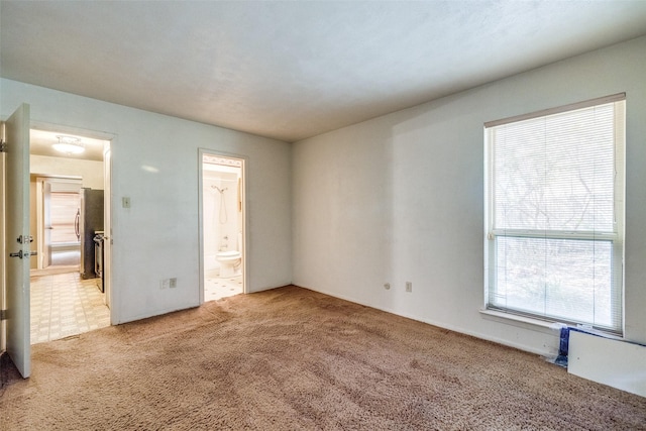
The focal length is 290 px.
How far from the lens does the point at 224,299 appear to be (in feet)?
13.4

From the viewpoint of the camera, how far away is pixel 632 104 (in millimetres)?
2035

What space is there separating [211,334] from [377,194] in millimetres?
2460

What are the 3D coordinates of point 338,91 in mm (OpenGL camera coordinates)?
(156, 1235, -2846)

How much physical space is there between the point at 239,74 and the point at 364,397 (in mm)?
2687

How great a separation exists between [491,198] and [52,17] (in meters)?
3.61

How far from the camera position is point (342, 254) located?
4113 millimetres

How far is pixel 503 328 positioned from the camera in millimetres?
2639

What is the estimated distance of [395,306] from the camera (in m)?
3.47

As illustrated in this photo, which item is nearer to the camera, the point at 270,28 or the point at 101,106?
the point at 270,28

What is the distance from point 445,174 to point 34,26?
3444 millimetres

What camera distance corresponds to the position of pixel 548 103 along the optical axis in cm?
238

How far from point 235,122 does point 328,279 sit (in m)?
2.57

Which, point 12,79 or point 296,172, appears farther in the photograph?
point 296,172

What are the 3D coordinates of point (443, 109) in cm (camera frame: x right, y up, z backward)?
(127, 112, -301)

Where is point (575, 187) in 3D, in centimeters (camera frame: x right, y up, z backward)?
(205, 23, -231)

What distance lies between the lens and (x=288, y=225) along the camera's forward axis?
488cm

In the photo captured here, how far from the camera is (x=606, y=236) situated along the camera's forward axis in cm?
220

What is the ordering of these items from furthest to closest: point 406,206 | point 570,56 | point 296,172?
1. point 296,172
2. point 406,206
3. point 570,56

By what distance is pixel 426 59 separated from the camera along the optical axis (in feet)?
7.41

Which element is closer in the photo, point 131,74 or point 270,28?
point 270,28

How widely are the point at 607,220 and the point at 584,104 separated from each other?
914mm

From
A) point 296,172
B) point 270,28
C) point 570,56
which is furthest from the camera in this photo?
point 296,172
